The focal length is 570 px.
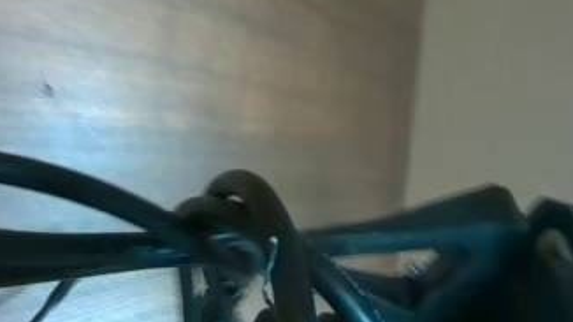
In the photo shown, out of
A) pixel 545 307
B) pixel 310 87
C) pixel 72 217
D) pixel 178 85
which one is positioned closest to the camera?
pixel 545 307

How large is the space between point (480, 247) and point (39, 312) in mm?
327

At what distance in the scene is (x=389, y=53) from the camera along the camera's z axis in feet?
2.73

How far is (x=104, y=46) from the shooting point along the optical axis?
0.41 meters

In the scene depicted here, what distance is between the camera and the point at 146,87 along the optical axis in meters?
0.45

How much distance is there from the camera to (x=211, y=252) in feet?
0.41

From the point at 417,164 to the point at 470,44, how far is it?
211 millimetres

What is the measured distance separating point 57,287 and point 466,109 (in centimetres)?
68.7

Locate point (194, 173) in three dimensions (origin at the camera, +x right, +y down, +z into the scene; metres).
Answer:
(-0.082, 0.010, 0.512)

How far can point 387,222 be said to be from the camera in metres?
0.17

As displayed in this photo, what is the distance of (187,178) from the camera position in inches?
19.85

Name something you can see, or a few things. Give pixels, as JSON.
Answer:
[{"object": "cables", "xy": [241, 222]}]

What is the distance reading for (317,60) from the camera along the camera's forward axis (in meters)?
0.67

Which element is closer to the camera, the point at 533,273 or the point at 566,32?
the point at 533,273

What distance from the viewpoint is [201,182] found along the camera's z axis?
0.52 metres

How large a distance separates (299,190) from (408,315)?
18.49 inches

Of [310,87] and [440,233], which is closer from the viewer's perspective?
[440,233]

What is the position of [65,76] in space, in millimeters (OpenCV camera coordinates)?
(-150, -58, 389)
